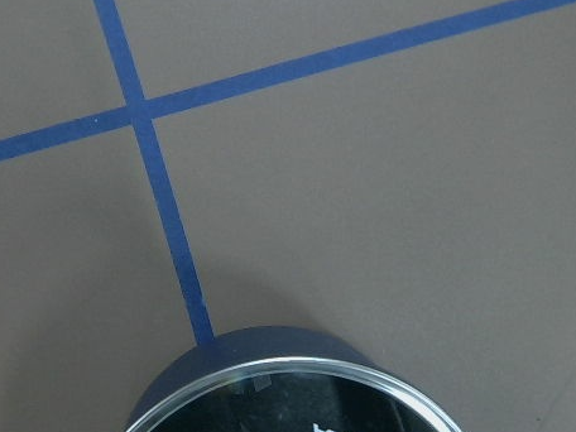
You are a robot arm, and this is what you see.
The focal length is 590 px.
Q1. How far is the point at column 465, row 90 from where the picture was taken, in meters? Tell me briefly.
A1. From the lens, the point at column 465, row 90 is about 0.320 m away.

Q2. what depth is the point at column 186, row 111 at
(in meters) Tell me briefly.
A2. The distance between the lens and the point at column 186, row 111 is 0.299 m.

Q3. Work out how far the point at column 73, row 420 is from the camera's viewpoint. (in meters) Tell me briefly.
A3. Along the camera's viewing axis, the point at column 73, row 420 is 0.295 m out.

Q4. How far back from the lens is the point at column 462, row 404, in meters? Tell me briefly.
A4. The range from the camera to the point at column 462, row 404 is 0.326 m.

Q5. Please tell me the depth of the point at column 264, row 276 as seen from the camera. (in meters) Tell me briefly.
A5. The camera sees the point at column 264, row 276 at a depth of 0.308 m.

